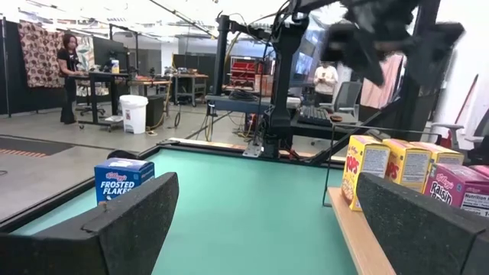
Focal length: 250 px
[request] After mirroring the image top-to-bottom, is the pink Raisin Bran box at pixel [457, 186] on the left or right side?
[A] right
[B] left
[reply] A
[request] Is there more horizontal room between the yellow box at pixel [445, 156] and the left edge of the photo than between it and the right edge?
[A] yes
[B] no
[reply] A
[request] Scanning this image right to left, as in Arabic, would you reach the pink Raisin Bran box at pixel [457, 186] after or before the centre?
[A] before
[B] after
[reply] A
